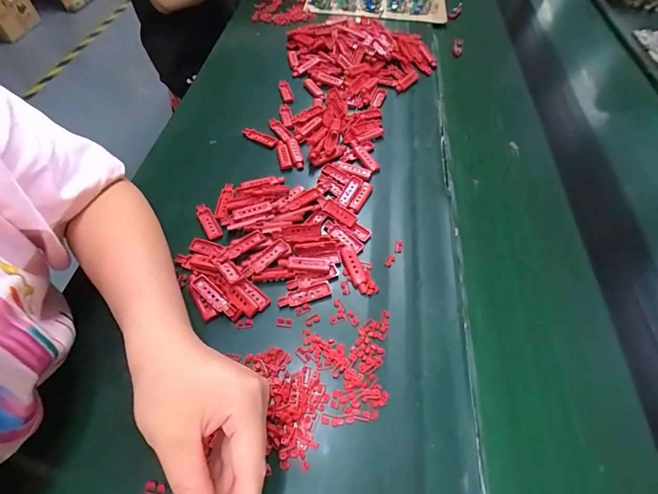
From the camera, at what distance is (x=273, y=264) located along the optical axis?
361 mm

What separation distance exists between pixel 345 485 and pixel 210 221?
0.964 ft

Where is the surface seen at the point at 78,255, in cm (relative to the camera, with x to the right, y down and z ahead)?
(-21.9, 0.8, 29.8)

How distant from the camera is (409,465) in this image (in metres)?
0.269

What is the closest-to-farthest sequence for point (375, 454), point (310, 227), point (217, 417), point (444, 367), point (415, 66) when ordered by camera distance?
point (217, 417) → point (375, 454) → point (444, 367) → point (310, 227) → point (415, 66)

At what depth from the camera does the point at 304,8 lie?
77.2 cm

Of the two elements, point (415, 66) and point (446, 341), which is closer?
point (446, 341)

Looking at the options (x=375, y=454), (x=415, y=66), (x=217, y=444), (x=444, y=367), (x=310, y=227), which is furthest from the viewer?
(x=415, y=66)

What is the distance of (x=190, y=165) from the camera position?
0.462 m

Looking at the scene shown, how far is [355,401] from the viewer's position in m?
0.292

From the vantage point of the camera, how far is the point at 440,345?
12.76 inches

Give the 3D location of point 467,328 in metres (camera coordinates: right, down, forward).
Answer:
(0.139, 0.081, 0.342)

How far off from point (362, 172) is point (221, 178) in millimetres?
187

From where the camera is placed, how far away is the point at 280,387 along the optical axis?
29.3 centimetres

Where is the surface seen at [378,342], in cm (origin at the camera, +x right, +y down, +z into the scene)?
(4.7, 9.0, 32.3)

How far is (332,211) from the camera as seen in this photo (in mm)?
402

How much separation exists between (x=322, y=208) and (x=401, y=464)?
0.264 m

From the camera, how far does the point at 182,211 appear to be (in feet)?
1.443

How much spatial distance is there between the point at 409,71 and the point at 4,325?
61.0 centimetres

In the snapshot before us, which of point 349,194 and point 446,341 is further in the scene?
point 349,194

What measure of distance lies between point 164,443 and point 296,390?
0.409 ft

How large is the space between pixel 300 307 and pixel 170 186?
25.1cm
